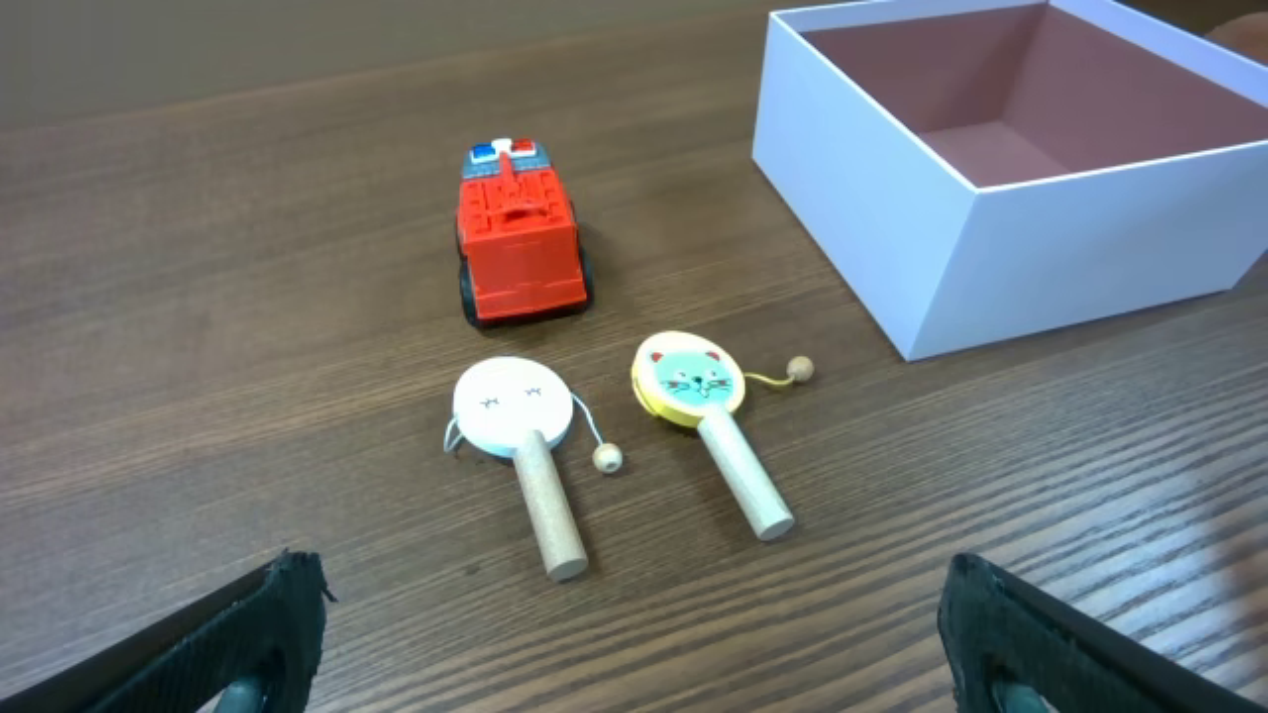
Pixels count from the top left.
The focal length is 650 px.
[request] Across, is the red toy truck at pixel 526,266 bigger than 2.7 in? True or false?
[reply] false
